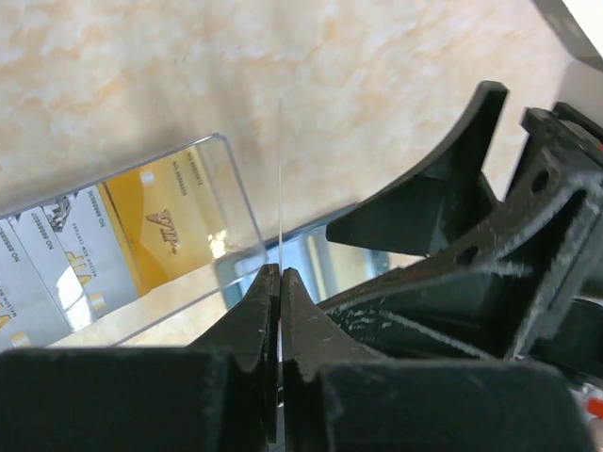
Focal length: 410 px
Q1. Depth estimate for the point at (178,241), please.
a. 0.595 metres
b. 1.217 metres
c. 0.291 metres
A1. c.

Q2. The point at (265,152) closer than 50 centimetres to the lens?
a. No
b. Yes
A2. b.

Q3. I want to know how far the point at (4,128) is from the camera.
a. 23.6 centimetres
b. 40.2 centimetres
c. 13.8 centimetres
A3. a.

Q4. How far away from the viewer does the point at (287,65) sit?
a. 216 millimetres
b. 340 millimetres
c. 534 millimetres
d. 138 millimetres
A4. b.

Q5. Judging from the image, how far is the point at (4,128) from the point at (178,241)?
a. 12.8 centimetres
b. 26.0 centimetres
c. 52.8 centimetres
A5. a.

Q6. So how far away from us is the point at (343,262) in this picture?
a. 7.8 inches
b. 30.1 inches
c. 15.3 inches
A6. c.

